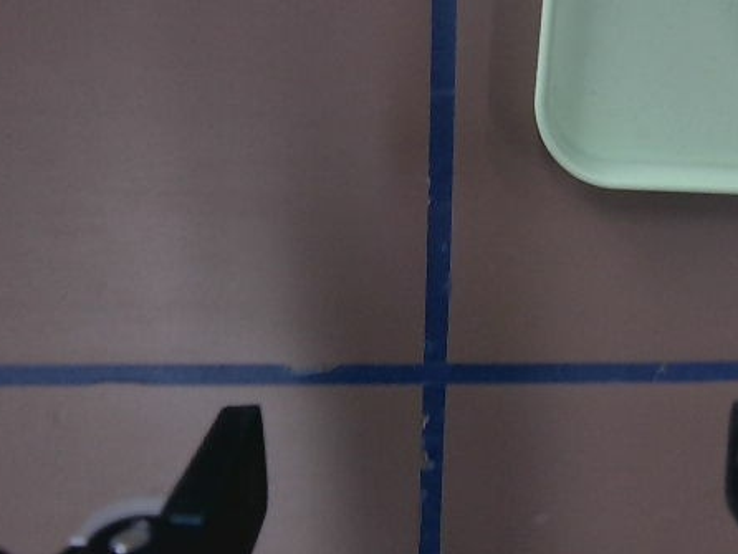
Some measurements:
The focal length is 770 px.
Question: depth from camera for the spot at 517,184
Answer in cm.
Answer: About 30.9 centimetres.

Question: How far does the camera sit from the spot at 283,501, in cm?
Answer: Close to 35.1 centimetres.

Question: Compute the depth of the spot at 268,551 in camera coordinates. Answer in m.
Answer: I'd estimate 0.359 metres.

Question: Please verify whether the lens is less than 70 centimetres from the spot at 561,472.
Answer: Yes.

